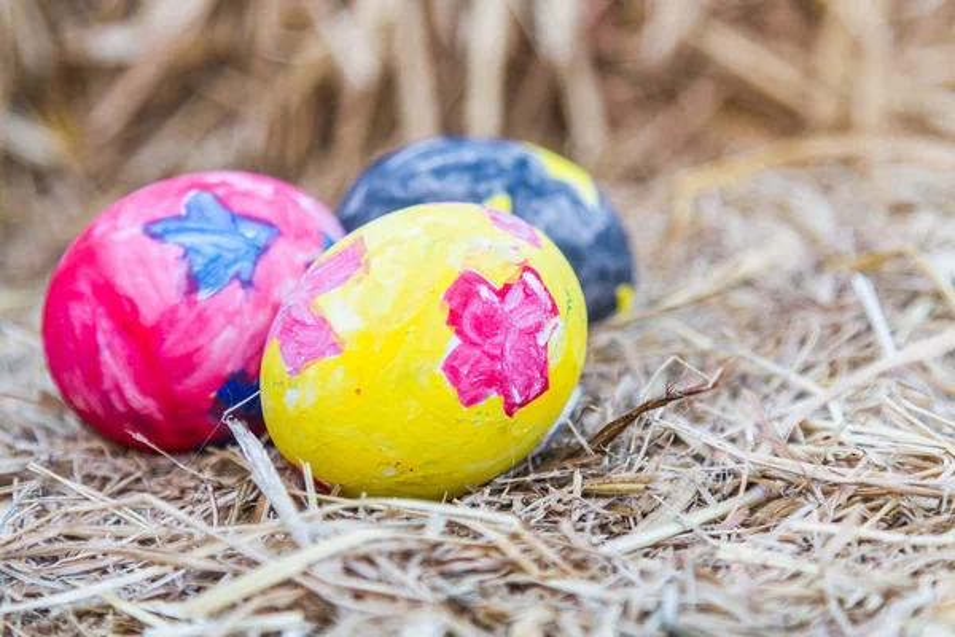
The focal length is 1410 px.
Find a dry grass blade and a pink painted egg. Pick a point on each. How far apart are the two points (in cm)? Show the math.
Dry grass blade: at (645, 408), depth: about 21.7 cm
Pink painted egg: at (177, 304), depth: about 22.2 cm
Offset across the image: about 7.5 cm
Depth offset = 22.2 - 21.7 = 0.5 cm
Distance = sqrt(offset across the image^2 + depth offset^2) = sqrt(7.5^2 + 0.5^2) = 7.5 cm
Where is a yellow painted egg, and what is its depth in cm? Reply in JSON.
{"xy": [424, 351], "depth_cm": 20.5}
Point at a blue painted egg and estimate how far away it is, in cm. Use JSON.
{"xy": [506, 191], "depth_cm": 25.9}
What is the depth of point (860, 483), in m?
0.210
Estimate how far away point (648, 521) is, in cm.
20.8
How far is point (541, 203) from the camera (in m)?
0.260
